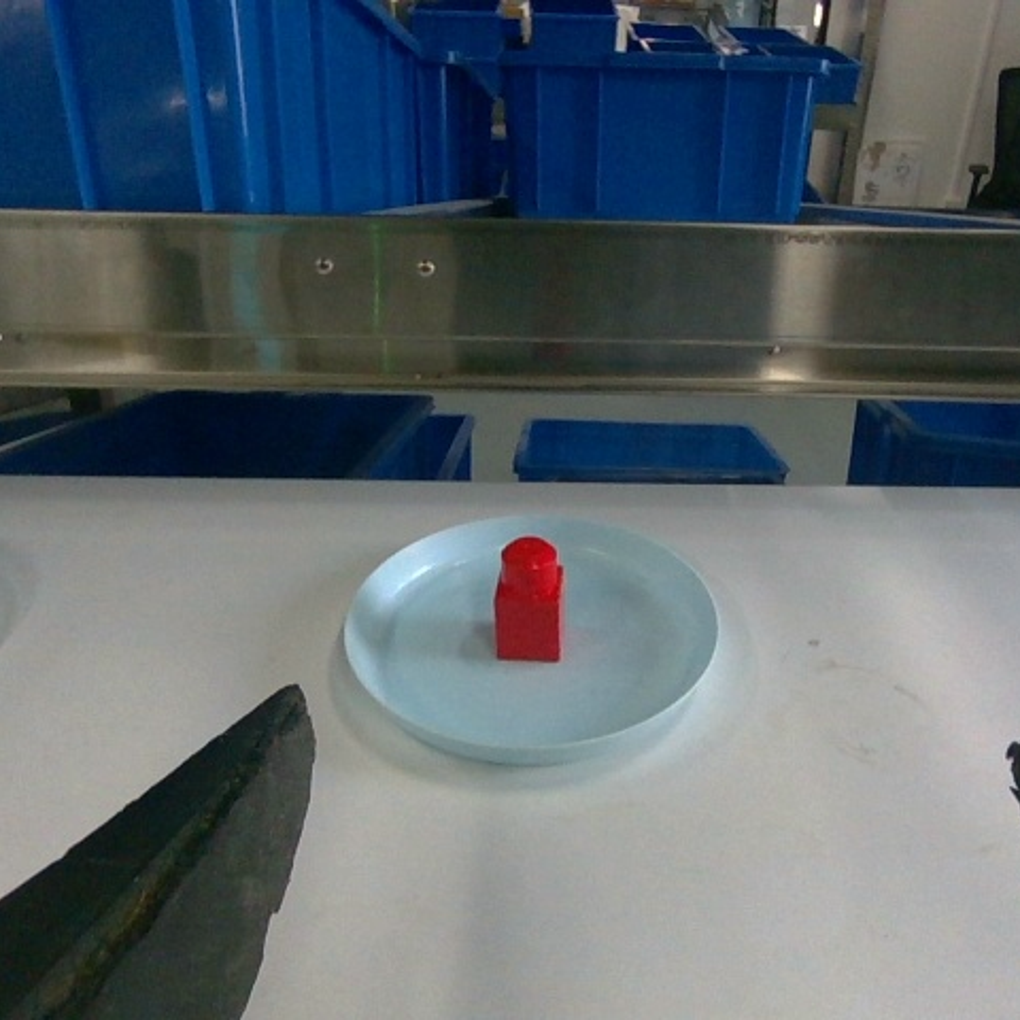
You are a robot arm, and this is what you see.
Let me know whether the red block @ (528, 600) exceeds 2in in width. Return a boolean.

False

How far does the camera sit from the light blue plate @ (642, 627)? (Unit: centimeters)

Looks like 43.8cm.

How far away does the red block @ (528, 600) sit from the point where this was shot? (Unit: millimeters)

Its depth is about 395mm.

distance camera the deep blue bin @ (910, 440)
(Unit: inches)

It's roughly 32.1in from the lens.

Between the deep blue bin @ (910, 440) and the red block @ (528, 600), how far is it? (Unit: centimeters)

My estimate is 55.8cm.

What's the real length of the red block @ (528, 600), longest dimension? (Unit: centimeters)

Looks like 6.1cm.

